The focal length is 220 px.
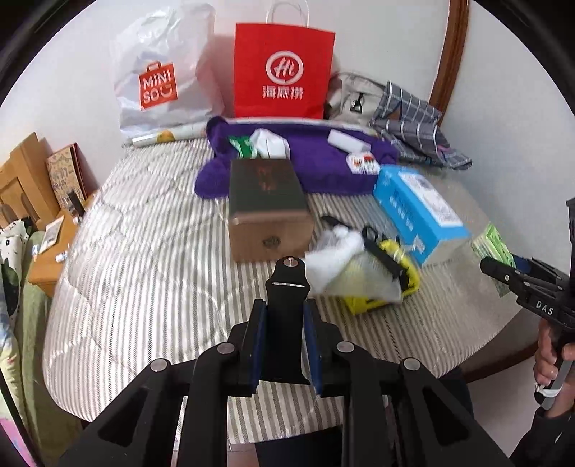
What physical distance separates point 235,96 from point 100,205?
37.4 centimetres

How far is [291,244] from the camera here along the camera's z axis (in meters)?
0.223

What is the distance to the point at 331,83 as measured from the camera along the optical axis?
46.6cm

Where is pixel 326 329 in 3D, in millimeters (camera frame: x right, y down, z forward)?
(18, 35, 90)

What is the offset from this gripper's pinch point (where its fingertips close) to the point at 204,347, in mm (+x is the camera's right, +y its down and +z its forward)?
(-72, 53, 47)

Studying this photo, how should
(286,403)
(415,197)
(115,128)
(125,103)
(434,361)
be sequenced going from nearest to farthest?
(286,403), (434,361), (415,197), (125,103), (115,128)

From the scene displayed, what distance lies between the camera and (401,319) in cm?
21.2

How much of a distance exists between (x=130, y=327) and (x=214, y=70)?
1.906 ft

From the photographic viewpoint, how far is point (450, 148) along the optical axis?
45.6 cm

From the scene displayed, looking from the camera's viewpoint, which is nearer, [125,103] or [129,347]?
[129,347]

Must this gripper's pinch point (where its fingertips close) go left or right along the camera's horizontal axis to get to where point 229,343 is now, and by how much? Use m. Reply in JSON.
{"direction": "left", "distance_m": 0.021}

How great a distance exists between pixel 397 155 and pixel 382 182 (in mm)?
138

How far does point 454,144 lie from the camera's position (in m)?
0.559

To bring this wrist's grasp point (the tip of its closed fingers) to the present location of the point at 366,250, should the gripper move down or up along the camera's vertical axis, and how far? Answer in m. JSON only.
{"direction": "up", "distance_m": 0.034}

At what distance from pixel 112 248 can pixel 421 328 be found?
39.5cm

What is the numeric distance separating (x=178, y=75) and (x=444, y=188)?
25.53 inches

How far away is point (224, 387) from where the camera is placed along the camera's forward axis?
6.3cm

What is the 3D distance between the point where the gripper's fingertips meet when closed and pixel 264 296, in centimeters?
8.9

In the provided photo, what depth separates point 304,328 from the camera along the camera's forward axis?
10.4cm

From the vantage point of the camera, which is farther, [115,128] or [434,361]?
[115,128]

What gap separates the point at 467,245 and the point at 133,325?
51.1 centimetres

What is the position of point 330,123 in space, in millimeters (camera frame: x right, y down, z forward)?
(110, -299, 453)

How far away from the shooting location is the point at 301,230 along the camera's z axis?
0.690 feet

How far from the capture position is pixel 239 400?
0.153m

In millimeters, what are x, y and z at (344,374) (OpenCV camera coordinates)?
(22, 45, 69)

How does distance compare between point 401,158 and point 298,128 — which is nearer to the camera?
point 298,128

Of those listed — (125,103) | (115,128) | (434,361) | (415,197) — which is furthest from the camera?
(115,128)
